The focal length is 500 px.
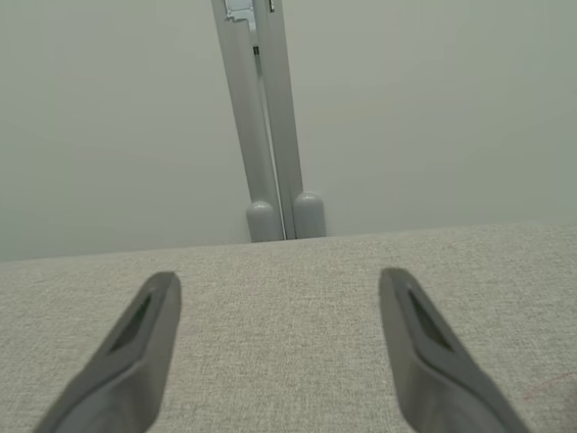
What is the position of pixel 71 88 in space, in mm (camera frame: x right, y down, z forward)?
(-224, -131, 514)

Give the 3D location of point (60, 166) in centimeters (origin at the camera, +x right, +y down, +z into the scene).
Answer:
(-25.6, -5.5, 55.5)

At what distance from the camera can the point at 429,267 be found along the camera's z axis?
0.947 feet

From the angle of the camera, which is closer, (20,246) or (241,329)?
(241,329)

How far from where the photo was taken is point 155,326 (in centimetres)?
9.0

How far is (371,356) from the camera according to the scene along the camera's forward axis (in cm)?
22.6

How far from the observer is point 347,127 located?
0.525m

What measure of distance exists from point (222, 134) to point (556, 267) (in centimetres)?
36.1

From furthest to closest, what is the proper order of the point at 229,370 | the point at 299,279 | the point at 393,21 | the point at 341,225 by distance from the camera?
the point at 341,225 > the point at 393,21 > the point at 299,279 > the point at 229,370

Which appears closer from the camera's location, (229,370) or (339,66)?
(229,370)

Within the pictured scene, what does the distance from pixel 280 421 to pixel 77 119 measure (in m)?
0.440

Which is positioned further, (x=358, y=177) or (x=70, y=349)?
(x=358, y=177)

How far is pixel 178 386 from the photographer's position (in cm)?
21.9

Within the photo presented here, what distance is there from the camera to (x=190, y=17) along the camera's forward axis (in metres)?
0.479

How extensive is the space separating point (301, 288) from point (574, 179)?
1.272ft

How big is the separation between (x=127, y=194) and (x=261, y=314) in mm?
358

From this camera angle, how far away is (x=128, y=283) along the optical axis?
311mm

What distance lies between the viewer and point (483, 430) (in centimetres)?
7.1

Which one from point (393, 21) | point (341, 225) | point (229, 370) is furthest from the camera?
point (341, 225)

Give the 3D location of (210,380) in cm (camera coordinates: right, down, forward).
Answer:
(-3.5, 7.4, 22.1)

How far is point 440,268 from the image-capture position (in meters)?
0.285

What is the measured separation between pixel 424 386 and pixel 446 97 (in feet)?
1.513

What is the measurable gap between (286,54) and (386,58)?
9.5cm
